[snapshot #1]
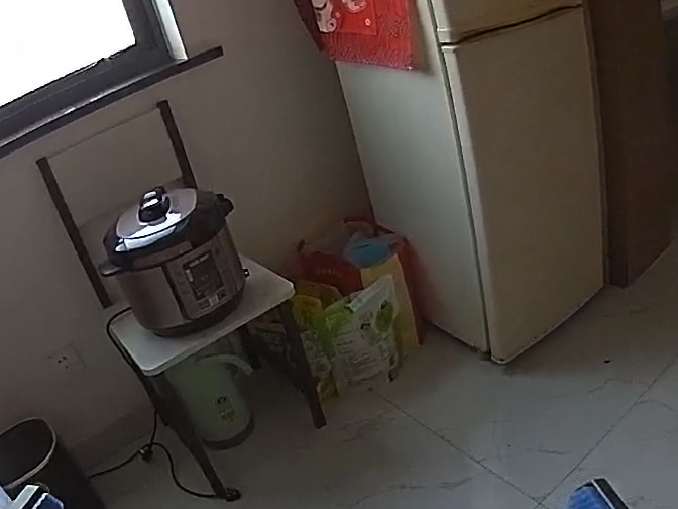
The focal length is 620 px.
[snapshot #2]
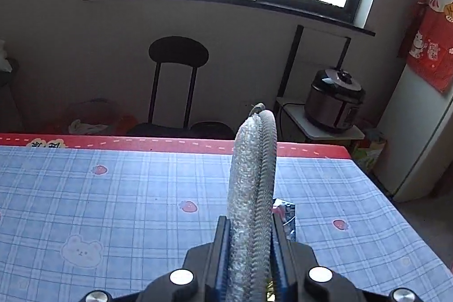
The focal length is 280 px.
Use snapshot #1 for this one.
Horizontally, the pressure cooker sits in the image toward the left.
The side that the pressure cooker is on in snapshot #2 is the right.
